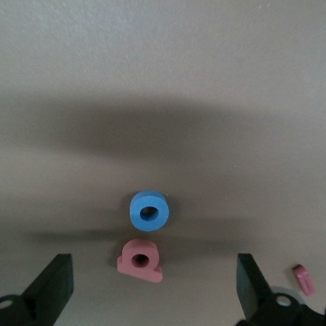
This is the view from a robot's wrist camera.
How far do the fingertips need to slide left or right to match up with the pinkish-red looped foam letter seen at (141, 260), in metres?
0.011 m to the left
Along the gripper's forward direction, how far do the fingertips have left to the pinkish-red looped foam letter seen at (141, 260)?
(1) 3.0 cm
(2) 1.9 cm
1
